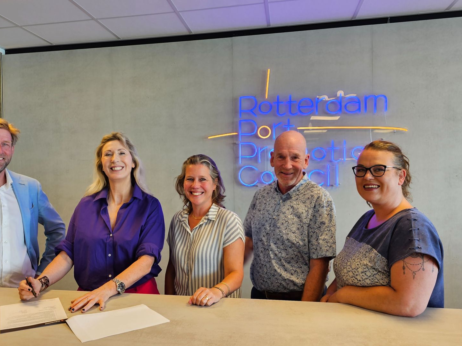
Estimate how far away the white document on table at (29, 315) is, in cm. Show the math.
Edge pixels: (0, 320), (64, 309)
True size ≈ 28.4 cm
Size in the image = √((64 - 0)² + (320 - 309)²) = 65 px
Focal length ≈ 370 px
Depth = focal length · true size / size in the image = 370 · 28.4 / 65 = 161.7 cm
